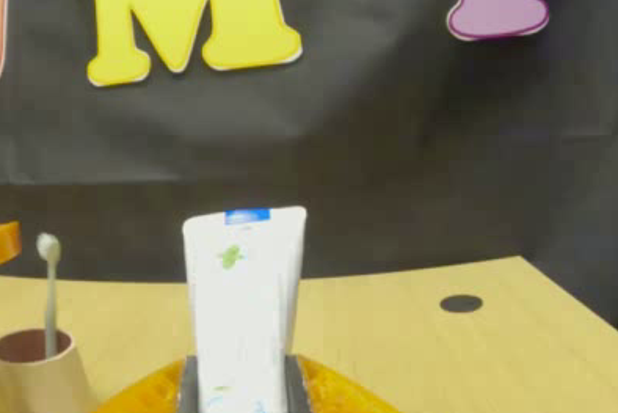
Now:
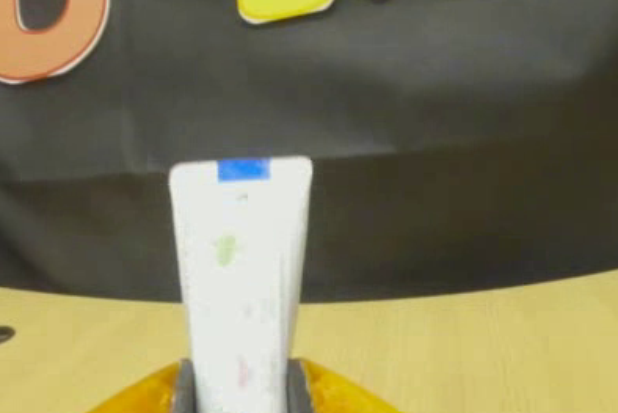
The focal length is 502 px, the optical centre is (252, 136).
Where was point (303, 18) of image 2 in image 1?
[128, 84]
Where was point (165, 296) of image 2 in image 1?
[27, 272]
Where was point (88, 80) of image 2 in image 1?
out of view
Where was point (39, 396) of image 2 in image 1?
out of view
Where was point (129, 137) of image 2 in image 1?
[11, 158]
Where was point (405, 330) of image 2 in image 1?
[169, 296]
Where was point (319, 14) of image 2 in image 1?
[138, 83]
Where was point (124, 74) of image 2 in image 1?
[11, 112]
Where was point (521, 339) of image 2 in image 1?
hidden
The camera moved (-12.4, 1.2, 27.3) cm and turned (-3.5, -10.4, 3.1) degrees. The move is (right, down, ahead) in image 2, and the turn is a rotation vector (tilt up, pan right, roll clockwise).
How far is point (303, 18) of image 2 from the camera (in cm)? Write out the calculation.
In image 1: (128, 84)
Lens distortion: too large to triangulate
Estimated depth ≈ 54.5 cm
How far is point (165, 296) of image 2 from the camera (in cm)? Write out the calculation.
In image 1: (27, 272)
Lens distortion: too large to triangulate
Estimated depth ≈ 60.2 cm
